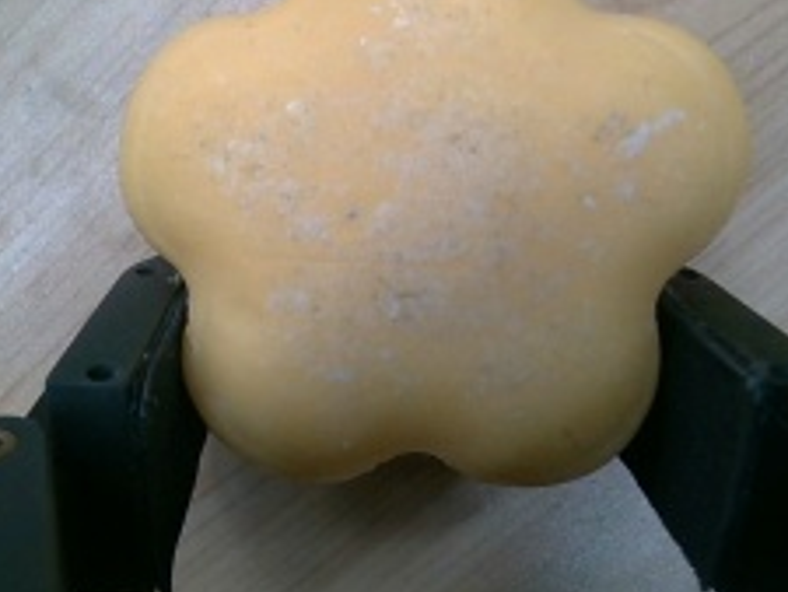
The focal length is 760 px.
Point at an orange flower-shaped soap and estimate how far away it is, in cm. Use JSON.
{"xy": [439, 152], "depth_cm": 6.8}
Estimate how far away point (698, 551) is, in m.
0.07
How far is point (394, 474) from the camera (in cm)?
11.1
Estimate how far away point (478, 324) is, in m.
0.07
